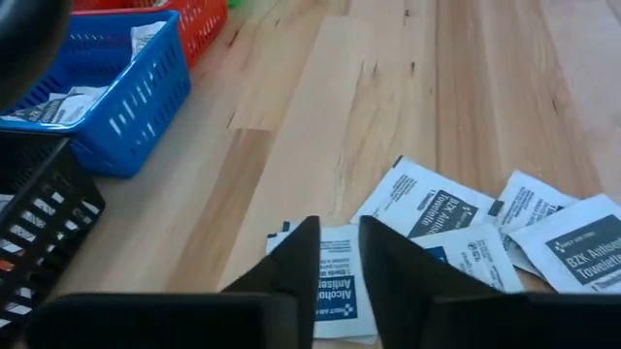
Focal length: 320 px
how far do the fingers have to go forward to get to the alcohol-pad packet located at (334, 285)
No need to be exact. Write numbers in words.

Two centimetres.

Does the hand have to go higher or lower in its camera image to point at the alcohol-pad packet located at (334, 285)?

Down.

